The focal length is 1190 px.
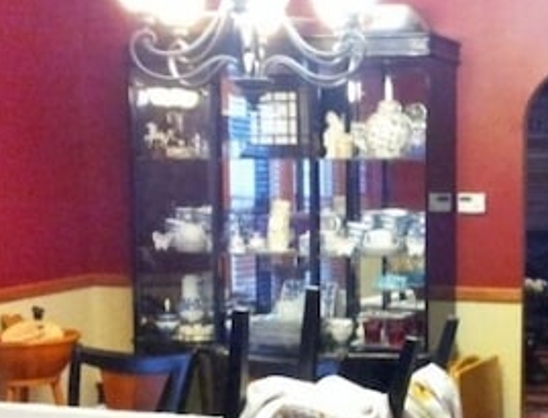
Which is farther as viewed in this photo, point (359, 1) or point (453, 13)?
point (453, 13)

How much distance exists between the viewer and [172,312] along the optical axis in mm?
5548

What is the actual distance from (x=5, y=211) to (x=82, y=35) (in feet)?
3.15

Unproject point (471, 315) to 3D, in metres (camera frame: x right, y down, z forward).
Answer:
(0.86, 0.46, 5.15)

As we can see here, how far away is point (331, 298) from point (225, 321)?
1.69 feet

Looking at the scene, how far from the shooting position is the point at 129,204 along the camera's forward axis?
5.78m

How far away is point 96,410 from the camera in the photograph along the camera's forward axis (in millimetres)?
3847

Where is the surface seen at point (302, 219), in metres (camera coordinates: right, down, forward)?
(0.12, 0.04, 5.19)

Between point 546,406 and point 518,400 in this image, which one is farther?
point 546,406

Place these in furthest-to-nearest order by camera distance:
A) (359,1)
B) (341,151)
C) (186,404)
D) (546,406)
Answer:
(546,406) > (341,151) > (186,404) > (359,1)

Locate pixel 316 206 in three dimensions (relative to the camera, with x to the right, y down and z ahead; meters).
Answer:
(0.18, -0.01, 5.09)

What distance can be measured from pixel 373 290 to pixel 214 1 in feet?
4.83

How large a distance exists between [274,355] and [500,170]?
126 cm

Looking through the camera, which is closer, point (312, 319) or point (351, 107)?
point (312, 319)

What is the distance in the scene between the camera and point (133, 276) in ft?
18.7

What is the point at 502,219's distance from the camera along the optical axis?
5087 millimetres

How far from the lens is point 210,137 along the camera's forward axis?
5358 millimetres

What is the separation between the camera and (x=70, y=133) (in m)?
5.81

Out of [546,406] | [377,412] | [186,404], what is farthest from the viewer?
[546,406]

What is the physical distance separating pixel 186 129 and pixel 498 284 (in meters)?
1.56

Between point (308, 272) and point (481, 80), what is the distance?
110 centimetres

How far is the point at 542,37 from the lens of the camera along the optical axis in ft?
16.3

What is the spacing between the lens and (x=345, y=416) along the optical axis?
255cm
